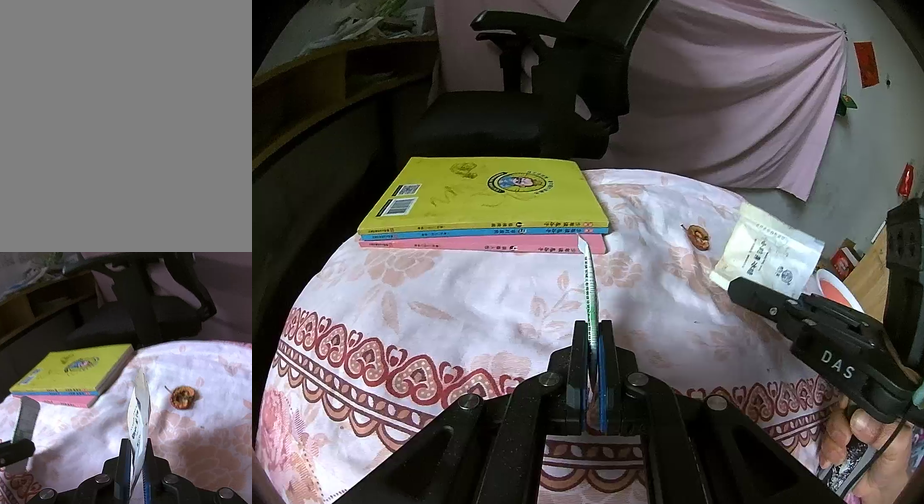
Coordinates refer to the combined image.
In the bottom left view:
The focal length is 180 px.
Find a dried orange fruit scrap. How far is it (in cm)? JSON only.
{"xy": [183, 397], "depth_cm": 18.3}
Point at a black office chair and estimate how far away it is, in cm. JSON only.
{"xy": [149, 316], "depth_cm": 39.5}
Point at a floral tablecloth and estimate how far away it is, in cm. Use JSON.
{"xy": [237, 383], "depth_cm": 17.4}
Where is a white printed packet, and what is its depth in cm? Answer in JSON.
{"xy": [139, 418], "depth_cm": 9.9}
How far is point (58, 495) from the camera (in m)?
0.070
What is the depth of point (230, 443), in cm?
13.5
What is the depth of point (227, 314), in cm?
73.2
